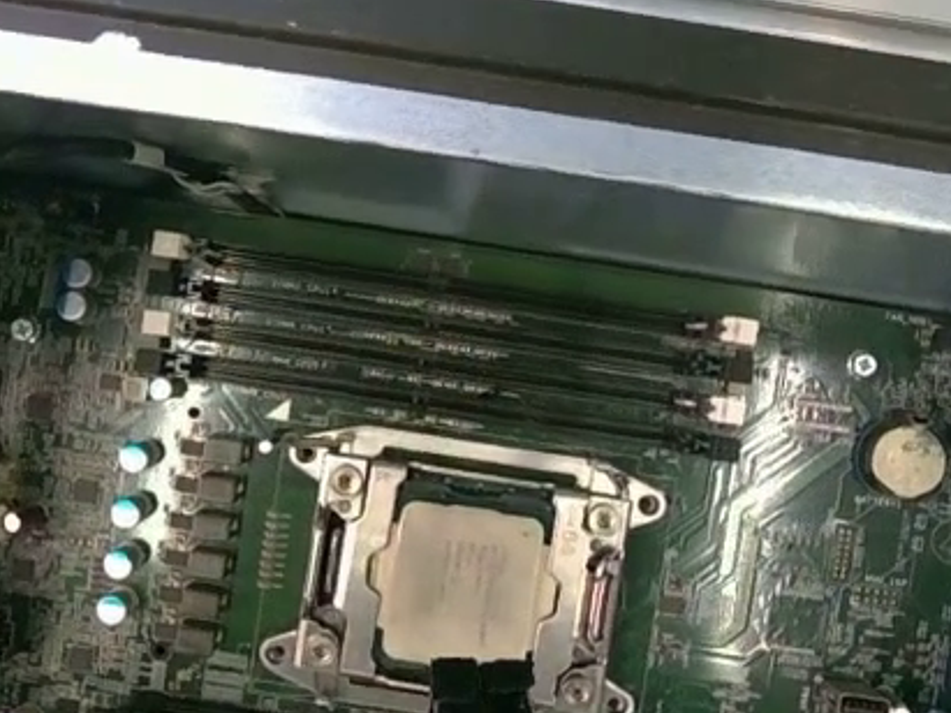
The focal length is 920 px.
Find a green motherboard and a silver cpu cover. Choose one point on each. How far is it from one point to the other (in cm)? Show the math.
Green motherboard: pixel (133, 357), depth ≈ 23.8 cm
Silver cpu cover: pixel (477, 552), depth ≈ 24.2 cm
Offset across the image ≈ 10.3 cm
Depth offset = 24.2 - 23.8 = 0.4 cm
Total distance = √(offset across the image² + depth offset²) = √(10.3² + 0.4²) = 10.3 cm
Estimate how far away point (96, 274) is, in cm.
25.1
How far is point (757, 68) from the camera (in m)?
0.100
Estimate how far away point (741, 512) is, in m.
0.250
